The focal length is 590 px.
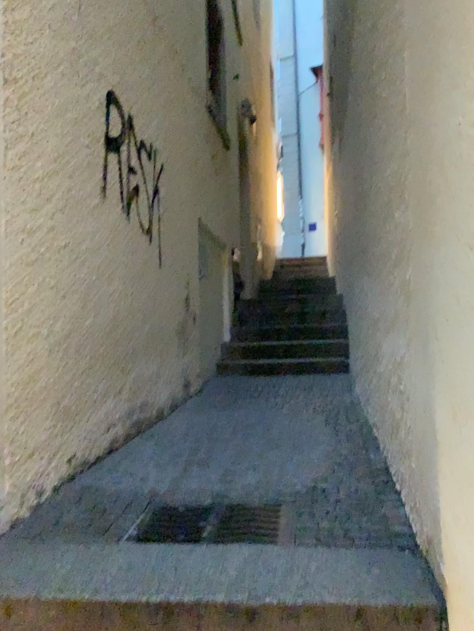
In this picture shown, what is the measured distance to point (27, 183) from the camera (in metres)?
2.12

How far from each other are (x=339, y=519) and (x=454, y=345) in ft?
3.42

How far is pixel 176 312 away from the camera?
4.40m

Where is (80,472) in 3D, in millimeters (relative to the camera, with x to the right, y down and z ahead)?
(-686, 688, 2544)

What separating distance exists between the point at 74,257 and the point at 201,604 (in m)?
1.61

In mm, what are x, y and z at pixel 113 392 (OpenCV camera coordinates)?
(-635, 397, 2988)

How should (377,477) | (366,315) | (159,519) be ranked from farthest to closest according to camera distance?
(366,315) > (377,477) > (159,519)

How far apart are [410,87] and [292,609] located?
1329mm

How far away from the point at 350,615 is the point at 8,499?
1.16 metres

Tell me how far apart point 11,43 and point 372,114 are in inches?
60.4

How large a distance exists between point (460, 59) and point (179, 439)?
258 centimetres

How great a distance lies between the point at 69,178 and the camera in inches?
98.0

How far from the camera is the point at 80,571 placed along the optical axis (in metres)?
1.58

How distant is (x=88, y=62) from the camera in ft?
8.88

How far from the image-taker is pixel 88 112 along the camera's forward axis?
8.87 ft

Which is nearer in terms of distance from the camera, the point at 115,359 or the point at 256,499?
the point at 256,499

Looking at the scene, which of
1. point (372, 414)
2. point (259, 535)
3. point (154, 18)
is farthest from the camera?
point (154, 18)

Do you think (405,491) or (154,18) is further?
(154,18)

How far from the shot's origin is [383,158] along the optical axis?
89.5 inches

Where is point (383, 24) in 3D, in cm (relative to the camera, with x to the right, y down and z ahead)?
(54, -108, 219)

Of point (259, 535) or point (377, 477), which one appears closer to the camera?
point (259, 535)

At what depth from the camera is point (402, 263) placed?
182 centimetres

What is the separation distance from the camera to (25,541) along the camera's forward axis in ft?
5.97
